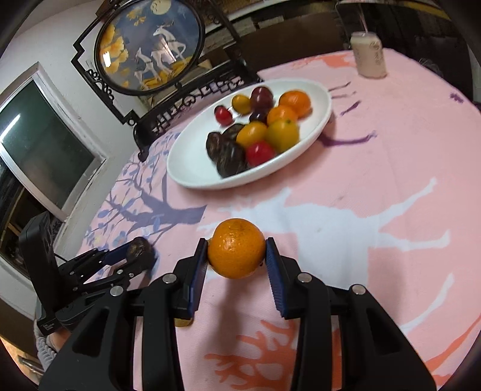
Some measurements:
(1) Is the orange mandarin less than 80 millimeters in width?
(A) No (B) Yes
Solution: (B) Yes
(2) Look at the white oval plate at <192, 168>. Is the orange mandarin farther from the camera than that, or closer?
(A) farther (B) closer
Solution: (B) closer
(3) The orange mandarin is the goal: which vertical direction on screen gets the white oval plate at <192, 168> there?
(A) up (B) down
Solution: (B) down
